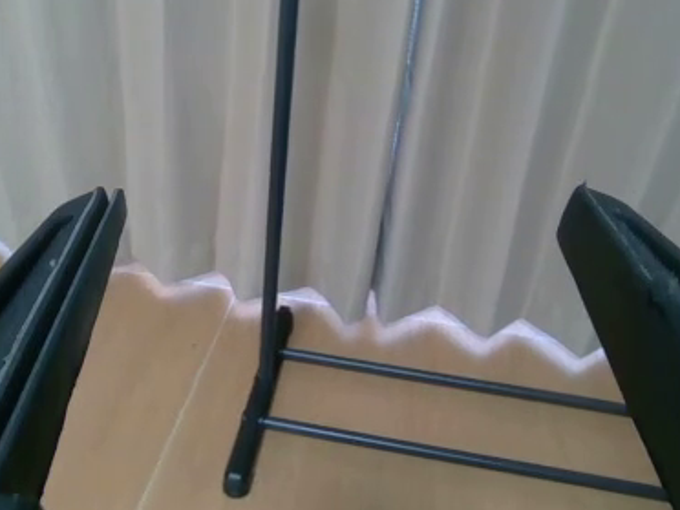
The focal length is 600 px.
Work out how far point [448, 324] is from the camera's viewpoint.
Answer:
122.8 cm
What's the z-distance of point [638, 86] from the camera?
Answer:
92.7 cm
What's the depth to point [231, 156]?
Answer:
108.7 cm
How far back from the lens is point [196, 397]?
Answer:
102.8 cm
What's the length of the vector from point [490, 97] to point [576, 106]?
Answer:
13.6 cm
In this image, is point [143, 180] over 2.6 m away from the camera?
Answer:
no
